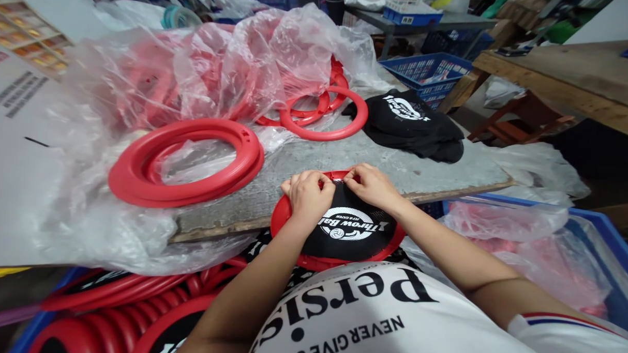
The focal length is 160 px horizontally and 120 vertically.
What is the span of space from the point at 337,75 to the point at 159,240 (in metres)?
0.80

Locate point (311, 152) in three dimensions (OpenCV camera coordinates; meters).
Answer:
(-0.006, -0.093, 0.484)

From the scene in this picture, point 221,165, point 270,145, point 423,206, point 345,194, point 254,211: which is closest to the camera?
point 345,194

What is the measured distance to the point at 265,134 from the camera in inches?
20.62

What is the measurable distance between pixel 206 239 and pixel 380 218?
42.1 cm

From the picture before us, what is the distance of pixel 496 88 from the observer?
1.50 metres

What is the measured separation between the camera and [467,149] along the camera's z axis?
1.459 ft

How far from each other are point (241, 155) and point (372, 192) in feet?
1.01

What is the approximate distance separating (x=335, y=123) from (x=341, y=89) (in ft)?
0.51

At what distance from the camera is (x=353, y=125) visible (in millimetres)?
507

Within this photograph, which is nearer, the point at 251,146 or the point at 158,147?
the point at 251,146

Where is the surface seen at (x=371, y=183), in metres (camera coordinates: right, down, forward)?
(0.100, 0.017, 0.269)

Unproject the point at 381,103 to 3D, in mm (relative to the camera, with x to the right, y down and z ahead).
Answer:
(212, -300, 484)

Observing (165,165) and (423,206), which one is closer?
(165,165)

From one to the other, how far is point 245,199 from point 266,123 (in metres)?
0.35

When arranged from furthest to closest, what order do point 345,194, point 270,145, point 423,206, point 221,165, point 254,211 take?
point 423,206 > point 270,145 > point 221,165 > point 254,211 > point 345,194

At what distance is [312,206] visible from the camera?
27.1 cm

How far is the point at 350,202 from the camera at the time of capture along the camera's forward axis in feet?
1.10

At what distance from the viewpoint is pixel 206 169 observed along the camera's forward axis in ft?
1.51

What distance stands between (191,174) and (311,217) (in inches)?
14.77

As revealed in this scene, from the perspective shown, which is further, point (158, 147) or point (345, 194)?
point (158, 147)

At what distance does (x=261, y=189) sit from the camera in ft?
1.39

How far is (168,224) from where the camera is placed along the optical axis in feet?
1.16
